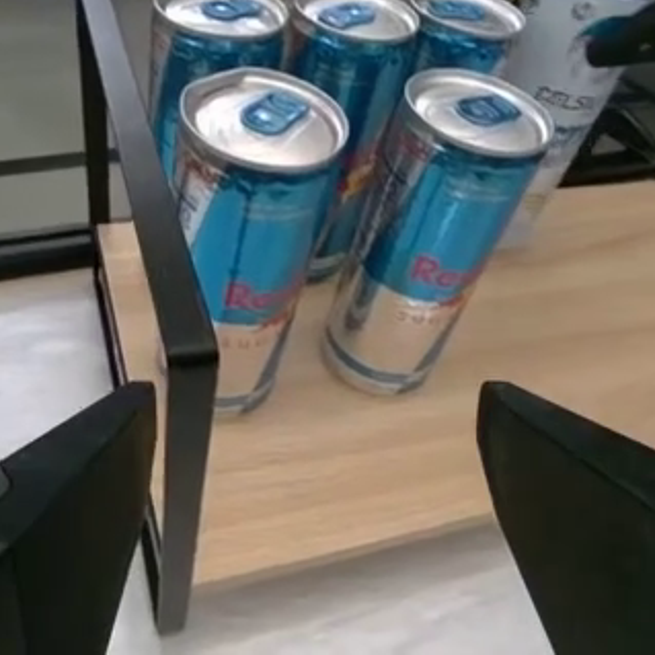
If I push the shelf board at pixel 627,317 from its left side, will it move toward the centre or away from the centre of the photo?
Away from the centre.
If I poke the shelf board at pixel 627,317 on its right side, will it slide toward the centre of the photo?
Yes.
